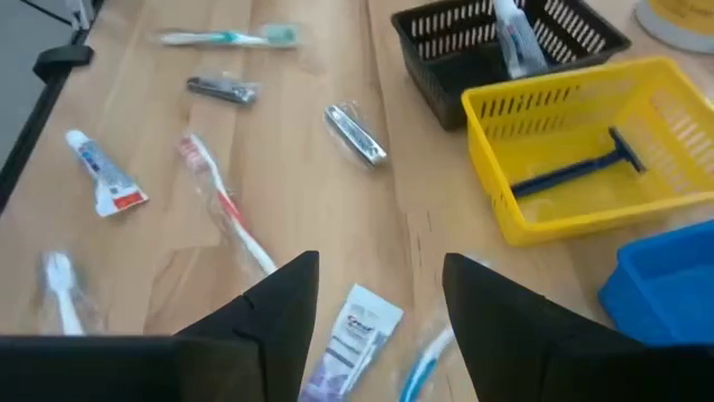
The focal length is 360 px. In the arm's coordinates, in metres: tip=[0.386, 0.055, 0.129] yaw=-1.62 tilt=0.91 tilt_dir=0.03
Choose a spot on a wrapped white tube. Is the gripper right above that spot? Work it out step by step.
Wrapped white tube: pixel (356, 327)
Spot straight below the gripper: (391, 349)
Gap right in the picture ~ -0.022 m
Gap up in the picture ~ 0.011 m
Picture right, in the arm's axes = (cos(yaw), sin(yaw)) = (cos(-1.62), sin(-1.62)) = (-0.049, -0.999)
Picture up, in the arm's axes = (-sin(yaw), cos(yaw)) = (0.999, -0.049)
Move = gap right * picture right + gap up * picture up = -0.022 * (-0.049, -0.999) + 0.011 * (0.999, -0.049) = (0.012, 0.021) m
Target = tip + move = (0.386, 0.055) + (0.012, 0.021) = (0.398, 0.076) m
Length of the move = sqrt(0.012**2 + 0.021**2) = 0.024 m
Lined up (within 0.02 m)? 0.024 >= 0.02, so no
